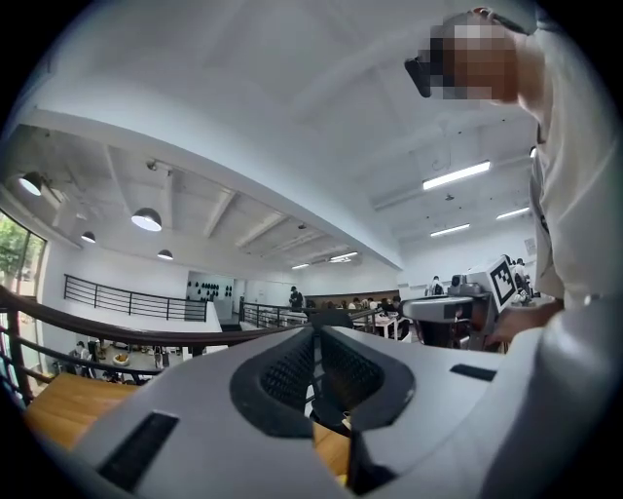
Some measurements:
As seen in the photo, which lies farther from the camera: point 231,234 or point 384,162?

point 231,234

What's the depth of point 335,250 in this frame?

roughly 599 cm

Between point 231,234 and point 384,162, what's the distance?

roughly 586 cm

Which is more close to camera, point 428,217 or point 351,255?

point 428,217

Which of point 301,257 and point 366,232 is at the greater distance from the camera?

point 301,257

